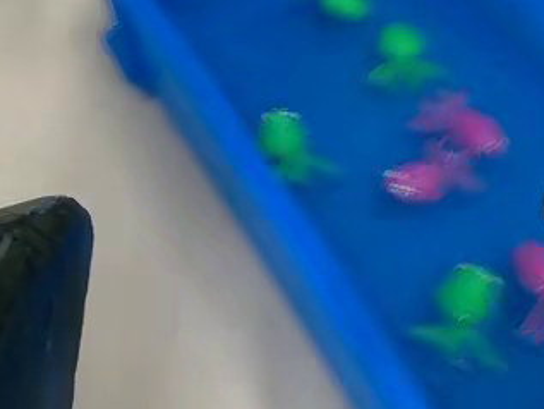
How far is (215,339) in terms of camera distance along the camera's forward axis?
0.840ft

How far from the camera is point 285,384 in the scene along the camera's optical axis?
24.7cm

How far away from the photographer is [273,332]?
25.5 cm

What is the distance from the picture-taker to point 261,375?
0.249 metres

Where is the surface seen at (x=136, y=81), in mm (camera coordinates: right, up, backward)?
(-64, 58, -318)

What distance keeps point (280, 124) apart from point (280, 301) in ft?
0.241

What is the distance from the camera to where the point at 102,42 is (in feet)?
1.090

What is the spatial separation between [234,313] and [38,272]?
0.191 meters

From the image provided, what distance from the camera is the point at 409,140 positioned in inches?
11.22

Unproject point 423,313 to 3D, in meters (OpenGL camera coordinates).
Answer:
(0.055, -0.040, -0.247)

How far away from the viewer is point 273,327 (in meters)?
0.256

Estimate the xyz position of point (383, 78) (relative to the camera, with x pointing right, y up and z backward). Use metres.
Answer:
(0.050, 0.057, -0.302)

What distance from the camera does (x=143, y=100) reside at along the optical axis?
1.025 ft

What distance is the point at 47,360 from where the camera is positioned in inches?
2.96

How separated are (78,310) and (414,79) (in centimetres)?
24.1
